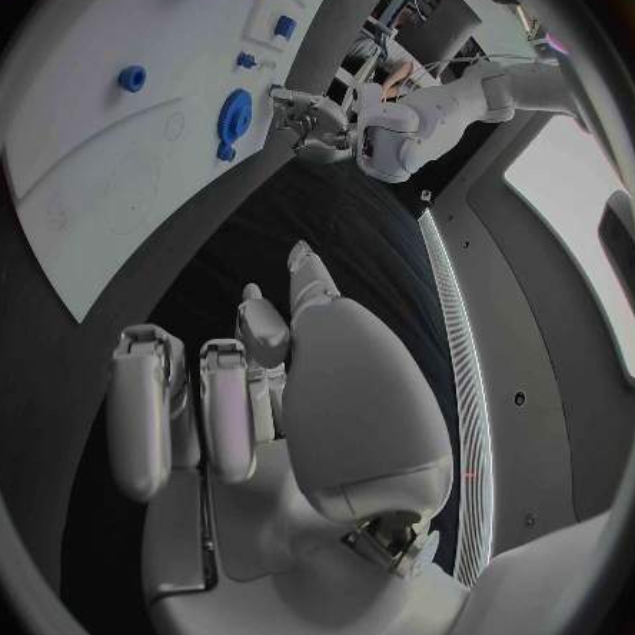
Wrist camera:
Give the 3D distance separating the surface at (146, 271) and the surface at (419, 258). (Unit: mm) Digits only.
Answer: 2184
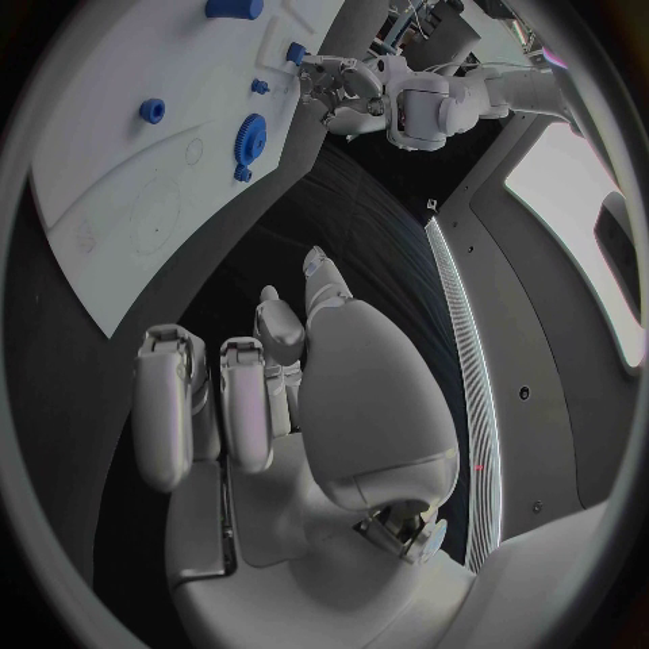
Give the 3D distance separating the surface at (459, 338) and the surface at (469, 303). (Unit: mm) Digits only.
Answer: 309
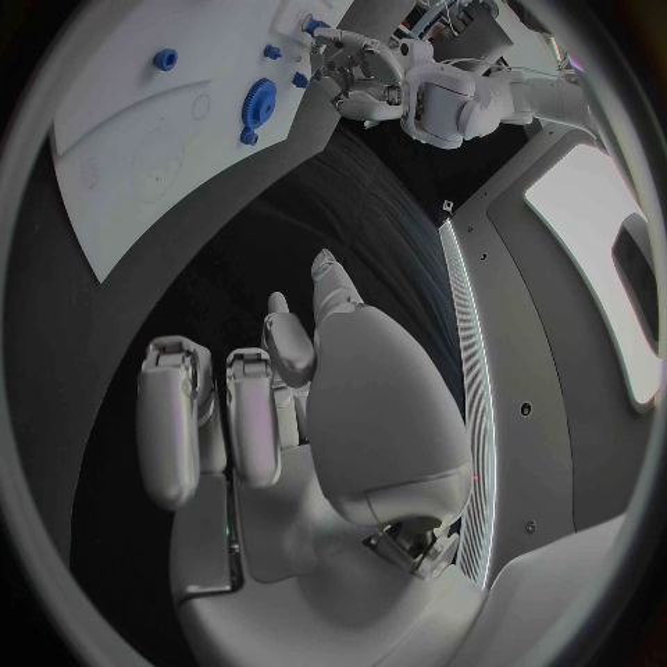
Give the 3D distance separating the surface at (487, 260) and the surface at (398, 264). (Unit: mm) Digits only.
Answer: 1322
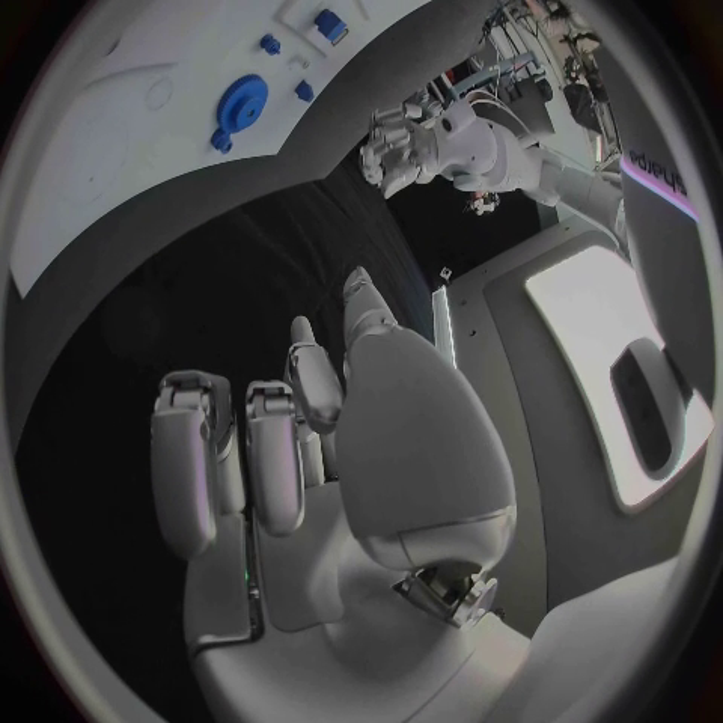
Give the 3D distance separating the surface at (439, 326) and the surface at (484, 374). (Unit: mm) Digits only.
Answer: 963
